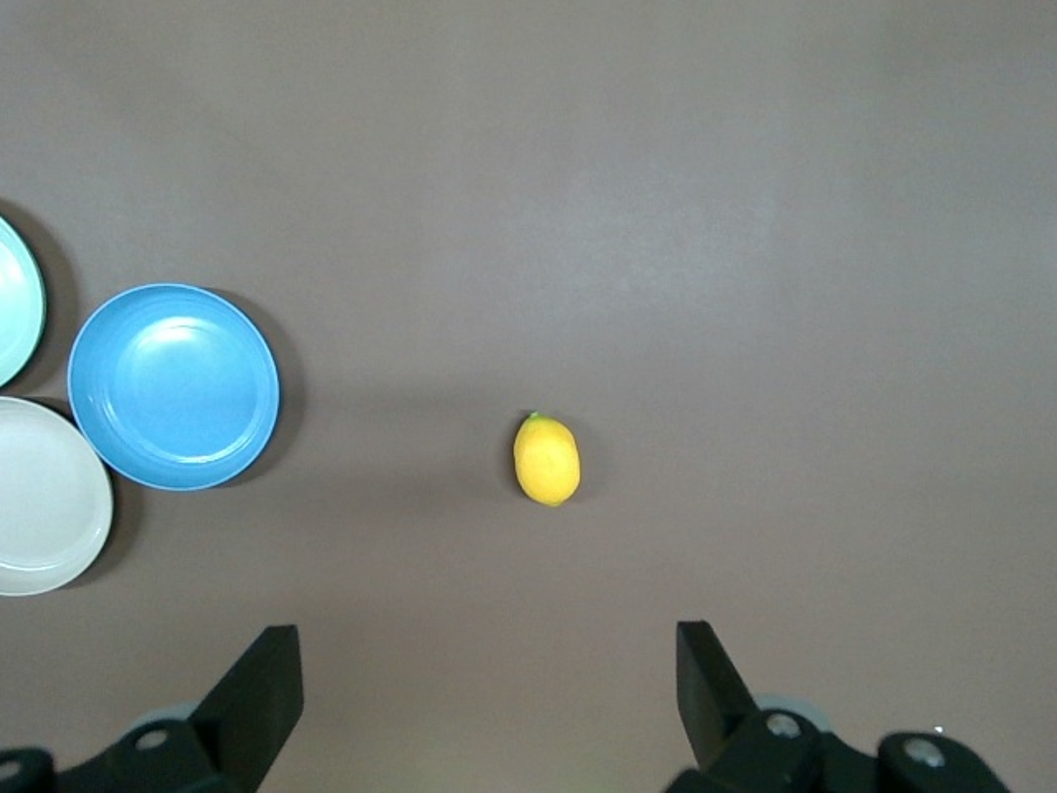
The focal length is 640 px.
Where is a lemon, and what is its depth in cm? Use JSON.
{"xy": [545, 445], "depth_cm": 57.3}
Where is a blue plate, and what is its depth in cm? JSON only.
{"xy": [174, 379], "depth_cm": 61.5}
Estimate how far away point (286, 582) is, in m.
0.65
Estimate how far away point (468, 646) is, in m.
0.66
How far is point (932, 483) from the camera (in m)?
0.65
